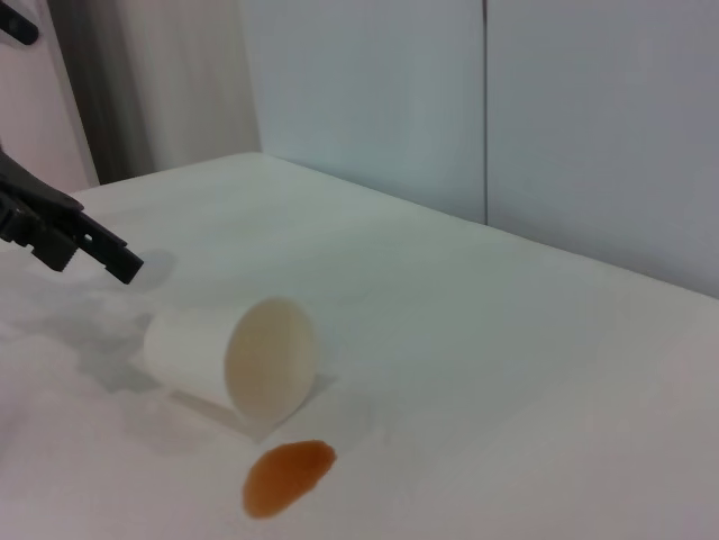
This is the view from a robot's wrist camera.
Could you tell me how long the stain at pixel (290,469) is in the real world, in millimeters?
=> 54
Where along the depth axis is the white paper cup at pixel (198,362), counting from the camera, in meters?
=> 0.363
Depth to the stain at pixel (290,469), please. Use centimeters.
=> 35.3
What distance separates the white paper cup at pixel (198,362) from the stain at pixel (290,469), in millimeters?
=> 74
